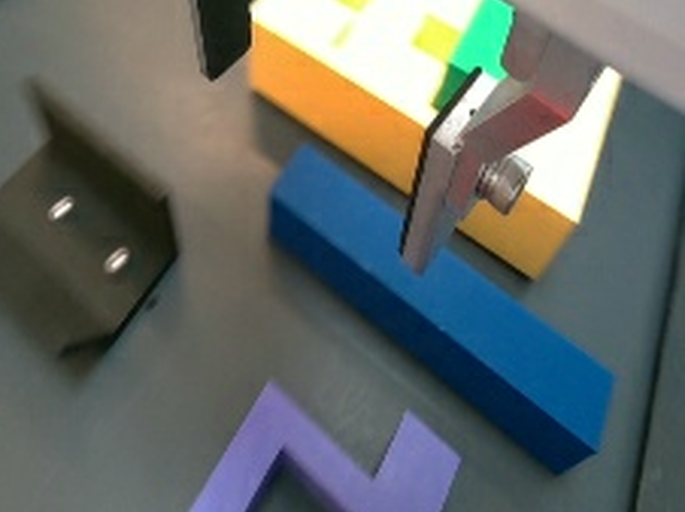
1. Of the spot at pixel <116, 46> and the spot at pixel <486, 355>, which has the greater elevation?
It's the spot at pixel <486, 355>.
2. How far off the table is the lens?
It's 10 in up.
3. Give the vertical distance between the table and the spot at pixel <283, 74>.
Its height is 1 in.
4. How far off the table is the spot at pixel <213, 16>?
It's 6 in up.
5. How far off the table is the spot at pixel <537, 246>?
Its height is 1 in.
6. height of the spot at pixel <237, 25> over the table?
It's 6 in up.
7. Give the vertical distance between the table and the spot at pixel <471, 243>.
It's 0 in up.
